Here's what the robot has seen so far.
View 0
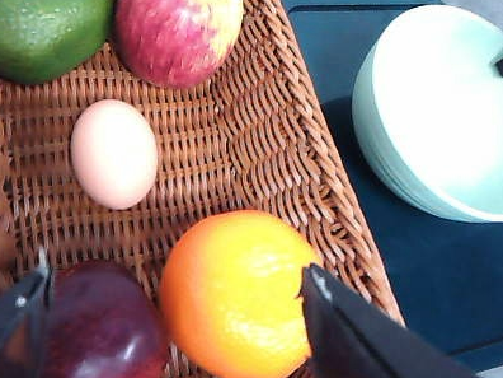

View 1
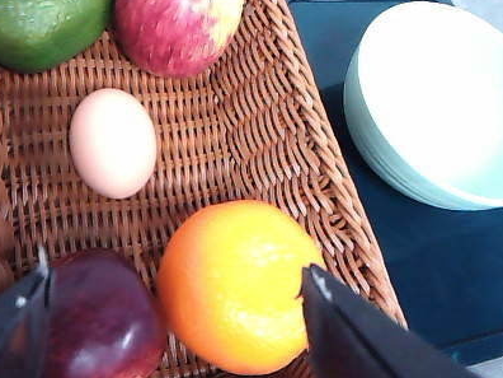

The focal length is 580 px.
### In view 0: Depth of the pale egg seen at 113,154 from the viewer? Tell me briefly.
The pale egg seen at 113,154 sits about 28.2 centimetres away.

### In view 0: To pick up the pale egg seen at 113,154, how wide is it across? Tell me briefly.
It measures about 4.3 centimetres.

